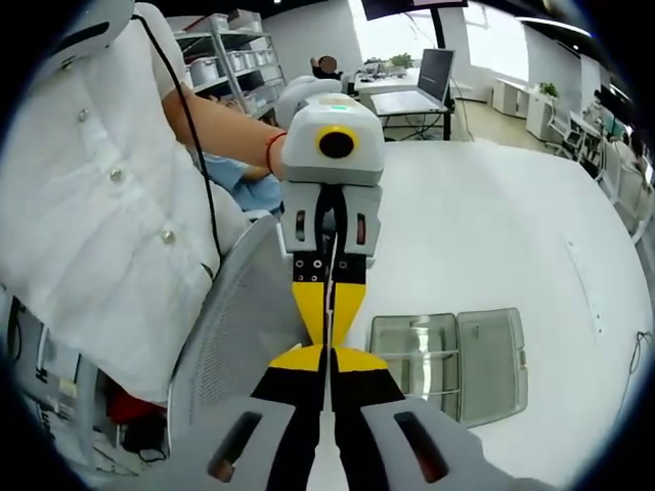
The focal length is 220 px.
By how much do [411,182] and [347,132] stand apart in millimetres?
441

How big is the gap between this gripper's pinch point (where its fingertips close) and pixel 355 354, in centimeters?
3.1

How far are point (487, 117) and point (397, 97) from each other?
3429 mm

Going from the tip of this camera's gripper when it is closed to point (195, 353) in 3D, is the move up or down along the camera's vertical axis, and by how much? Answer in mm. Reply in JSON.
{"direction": "down", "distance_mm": 58}

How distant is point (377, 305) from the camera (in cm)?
32.7

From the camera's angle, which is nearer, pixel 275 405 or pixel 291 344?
pixel 275 405

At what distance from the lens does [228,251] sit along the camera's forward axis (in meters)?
0.269

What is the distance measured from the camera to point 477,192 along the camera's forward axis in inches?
16.80

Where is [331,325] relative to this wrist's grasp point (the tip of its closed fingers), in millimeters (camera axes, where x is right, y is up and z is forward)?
(-2, 13, 6)

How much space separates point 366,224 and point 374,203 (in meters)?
0.021

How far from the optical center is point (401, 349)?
0.272 metres

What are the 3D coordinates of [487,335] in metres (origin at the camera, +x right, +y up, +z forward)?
(0.221, -0.119, 0.224)

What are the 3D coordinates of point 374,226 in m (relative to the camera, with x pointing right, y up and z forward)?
(0.033, 0.017, 0.156)

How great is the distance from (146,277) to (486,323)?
0.404 meters

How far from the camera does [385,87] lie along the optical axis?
1.508 metres

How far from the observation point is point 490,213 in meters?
0.379

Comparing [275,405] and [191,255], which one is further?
[191,255]

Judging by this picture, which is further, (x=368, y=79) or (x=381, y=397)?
(x=368, y=79)

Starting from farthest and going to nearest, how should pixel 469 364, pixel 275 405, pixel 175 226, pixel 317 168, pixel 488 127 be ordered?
1. pixel 488 127
2. pixel 469 364
3. pixel 175 226
4. pixel 317 168
5. pixel 275 405

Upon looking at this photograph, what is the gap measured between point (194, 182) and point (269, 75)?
345.8cm

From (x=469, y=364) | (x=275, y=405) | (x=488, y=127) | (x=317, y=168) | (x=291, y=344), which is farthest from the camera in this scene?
(x=488, y=127)

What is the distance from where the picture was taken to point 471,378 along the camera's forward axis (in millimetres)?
195

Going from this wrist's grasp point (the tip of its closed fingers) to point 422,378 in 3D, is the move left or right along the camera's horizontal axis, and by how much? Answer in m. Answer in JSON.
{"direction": "right", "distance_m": 0.124}

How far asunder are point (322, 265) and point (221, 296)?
16.8 centimetres

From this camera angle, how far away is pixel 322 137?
0.121 m

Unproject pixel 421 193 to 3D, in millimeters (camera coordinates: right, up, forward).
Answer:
(217, 132, 463)

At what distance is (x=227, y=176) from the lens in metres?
0.829
